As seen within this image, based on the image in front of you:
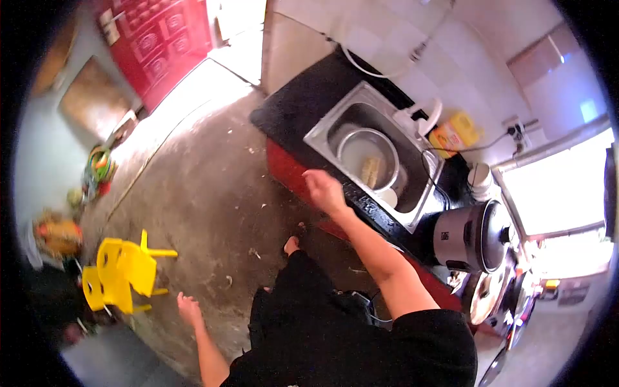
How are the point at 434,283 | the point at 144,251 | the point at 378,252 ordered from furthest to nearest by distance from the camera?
the point at 144,251, the point at 434,283, the point at 378,252

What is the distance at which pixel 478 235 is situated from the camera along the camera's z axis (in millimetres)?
447

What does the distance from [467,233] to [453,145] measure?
1.272 ft

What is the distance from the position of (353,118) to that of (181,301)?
0.991 m

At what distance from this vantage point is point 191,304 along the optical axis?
44.1 centimetres

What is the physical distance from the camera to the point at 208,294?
1.039 meters

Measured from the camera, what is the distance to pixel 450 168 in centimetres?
75.3

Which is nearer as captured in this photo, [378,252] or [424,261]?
[378,252]

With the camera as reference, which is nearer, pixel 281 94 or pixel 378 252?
pixel 378 252

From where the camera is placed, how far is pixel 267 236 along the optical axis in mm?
1201

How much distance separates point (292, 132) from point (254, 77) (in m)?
1.002

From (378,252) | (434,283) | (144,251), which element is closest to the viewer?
(378,252)

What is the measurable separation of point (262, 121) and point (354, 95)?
0.371 m

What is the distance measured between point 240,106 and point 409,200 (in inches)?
51.07

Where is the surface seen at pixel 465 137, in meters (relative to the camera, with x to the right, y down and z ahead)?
(0.613, -0.222, 0.621)

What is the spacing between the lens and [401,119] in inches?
27.63

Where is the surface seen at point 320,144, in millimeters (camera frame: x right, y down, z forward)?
(13, -161, 654)

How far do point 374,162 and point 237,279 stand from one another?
1066mm

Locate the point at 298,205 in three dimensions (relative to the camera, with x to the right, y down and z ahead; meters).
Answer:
(-0.120, 0.088, 1.268)

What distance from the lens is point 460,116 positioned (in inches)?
22.96

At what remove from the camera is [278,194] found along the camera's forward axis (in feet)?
4.201

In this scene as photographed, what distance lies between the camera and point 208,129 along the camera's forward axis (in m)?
1.229
